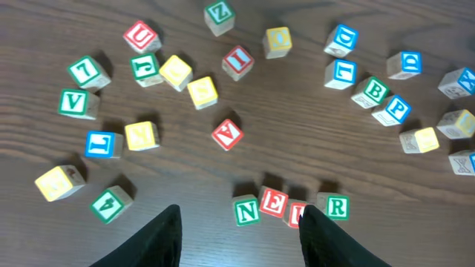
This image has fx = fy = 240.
<question>For reaching the blue-framed cube at [105, 142], does the pale-yellow-topped wooden cube at [175, 70] go up or down in the picture? Format: JSON</question>
<answer>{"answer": "down"}</answer>
<question>Is the pale-yellow-topped wooden cube at [175, 70] too wide to be grasped by fingers that can open only to 9 centimeters? Format: JSON</question>
<answer>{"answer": false}</answer>
